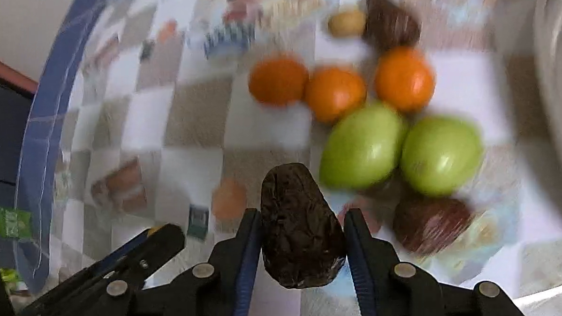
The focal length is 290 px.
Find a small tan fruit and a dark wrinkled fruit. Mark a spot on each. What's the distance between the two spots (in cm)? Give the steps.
Small tan fruit: at (349, 23), depth ≈ 17.3 cm
Dark wrinkled fruit: at (302, 234), depth ≈ 9.8 cm
Difference in the image plane ≈ 11.4 cm
Depth difference = 17.3 - 9.8 = 7.5 cm
Distance = sqrt(difference in the image plane^2 + depth difference^2) = sqrt(11.4^2 + 7.5^2) = 13.6 cm
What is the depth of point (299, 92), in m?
0.170
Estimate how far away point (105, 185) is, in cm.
24.6
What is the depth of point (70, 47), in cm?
39.2
